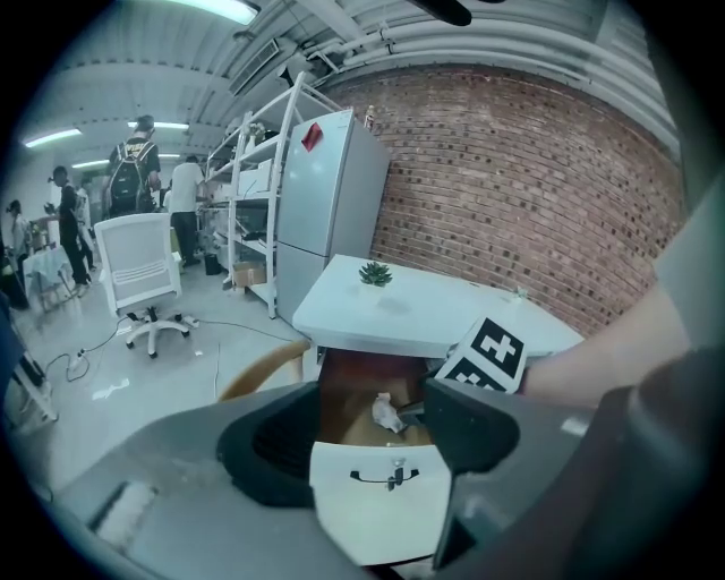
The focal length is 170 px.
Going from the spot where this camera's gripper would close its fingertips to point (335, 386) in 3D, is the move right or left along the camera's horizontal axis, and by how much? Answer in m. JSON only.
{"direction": "left", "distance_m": 0.092}

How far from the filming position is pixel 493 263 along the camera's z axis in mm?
962

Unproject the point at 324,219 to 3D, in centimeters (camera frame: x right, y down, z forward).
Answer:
(-22.7, -40.6, 86.9)

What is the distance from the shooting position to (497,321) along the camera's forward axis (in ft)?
0.541

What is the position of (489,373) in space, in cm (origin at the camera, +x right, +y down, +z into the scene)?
(11.5, 7.4, 13.1)

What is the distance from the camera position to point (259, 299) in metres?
1.540

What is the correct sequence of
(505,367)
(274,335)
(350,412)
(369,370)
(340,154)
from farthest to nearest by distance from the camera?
1. (274,335)
2. (340,154)
3. (369,370)
4. (350,412)
5. (505,367)

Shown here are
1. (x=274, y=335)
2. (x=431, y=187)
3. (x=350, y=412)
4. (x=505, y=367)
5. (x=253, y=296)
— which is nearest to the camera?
(x=505, y=367)

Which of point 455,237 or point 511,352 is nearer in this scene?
point 511,352

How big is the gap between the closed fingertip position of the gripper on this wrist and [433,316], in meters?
0.306

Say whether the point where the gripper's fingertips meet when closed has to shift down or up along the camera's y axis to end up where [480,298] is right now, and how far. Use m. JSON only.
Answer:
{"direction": "up", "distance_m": 0.035}

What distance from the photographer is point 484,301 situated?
577 mm

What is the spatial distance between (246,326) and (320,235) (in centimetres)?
93.6

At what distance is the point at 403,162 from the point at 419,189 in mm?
255

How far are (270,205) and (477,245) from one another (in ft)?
4.658

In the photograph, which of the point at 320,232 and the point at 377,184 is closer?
the point at 320,232

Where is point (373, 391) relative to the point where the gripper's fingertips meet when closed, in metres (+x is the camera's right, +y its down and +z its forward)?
(0.011, 0.219, 0.330)

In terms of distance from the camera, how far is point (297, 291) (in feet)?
3.702

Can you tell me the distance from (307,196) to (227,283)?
126.6cm

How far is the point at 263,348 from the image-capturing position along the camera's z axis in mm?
1030

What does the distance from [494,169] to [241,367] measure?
199.1 cm

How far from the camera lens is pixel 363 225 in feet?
3.731

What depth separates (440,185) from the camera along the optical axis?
1003 millimetres

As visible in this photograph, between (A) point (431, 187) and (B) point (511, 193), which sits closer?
(B) point (511, 193)

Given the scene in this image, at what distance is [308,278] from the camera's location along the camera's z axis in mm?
1033

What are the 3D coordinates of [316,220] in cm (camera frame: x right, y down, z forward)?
(-28.0, -41.4, 89.7)

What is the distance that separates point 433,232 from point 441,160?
520 millimetres
